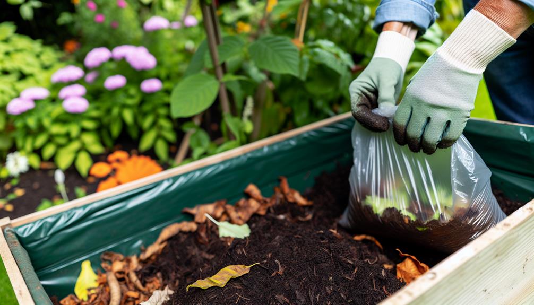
**Jaw opening for the white glove cuff at pixel (475, 43)? Roughly is fine.**
The span of the white glove cuff at pixel (475, 43) from edge to edge is 82 mm.

**What width must the gripper clear to close on the large green leaf at pixel (275, 54)? Roughly is fine.**
The physical width of the large green leaf at pixel (275, 54) comes out to 67 mm.

**How far is the large green leaf at pixel (275, 54) located from the clear plastic bag at pixel (420, 192)? Roughly is fine.**
The Euclidean distance from the large green leaf at pixel (275, 54) to the clear plastic bag at pixel (420, 192) measures 379 mm.

